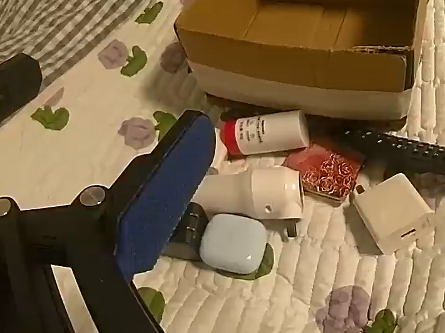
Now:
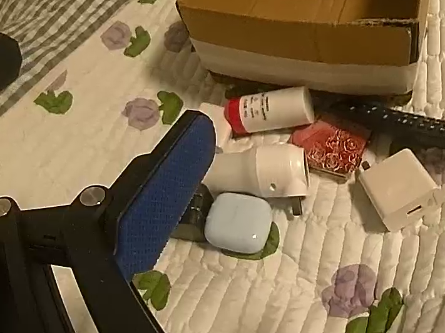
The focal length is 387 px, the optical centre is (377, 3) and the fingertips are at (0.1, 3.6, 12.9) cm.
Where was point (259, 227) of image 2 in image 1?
[254, 248]
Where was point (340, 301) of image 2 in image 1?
[334, 321]
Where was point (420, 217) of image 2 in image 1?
[413, 240]
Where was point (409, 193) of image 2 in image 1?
[403, 217]
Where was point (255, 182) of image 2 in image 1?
[250, 204]
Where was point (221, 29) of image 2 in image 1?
[218, 52]
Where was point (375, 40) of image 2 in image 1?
[371, 67]
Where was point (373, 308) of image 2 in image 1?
[367, 328]
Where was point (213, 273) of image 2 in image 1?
[207, 293]
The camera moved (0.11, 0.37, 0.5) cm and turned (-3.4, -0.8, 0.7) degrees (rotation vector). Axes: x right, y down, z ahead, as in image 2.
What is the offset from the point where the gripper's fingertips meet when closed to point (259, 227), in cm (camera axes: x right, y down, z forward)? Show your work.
Same point in image 1: (254, 248)
Lens distortion: too large to triangulate
Estimated depth ≈ 24.0 cm
Right of the camera ≈ -8.7 cm
Down from the camera ≈ 16.5 cm
Offset = (right, down, depth) - fingertips = (-8.7, 16.5, 24.0) - (0.1, 3.6, 12.9) = (-8.8, 12.9, 11.1) cm
If I closed now, would that point be between the fingertips? no
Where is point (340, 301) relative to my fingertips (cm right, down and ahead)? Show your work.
Same point in image 1: (334, 321)
Lens distortion: too large to triangulate
Estimated depth ≈ 21.2 cm
Right of the camera ≈ -2.6 cm
Down from the camera ≈ 21.0 cm
Offset = (right, down, depth) - fingertips = (-2.6, 21.0, 21.2) - (0.1, 3.6, 12.9) = (-2.7, 17.4, 8.3) cm
If I closed now, would that point be between the fingertips? no
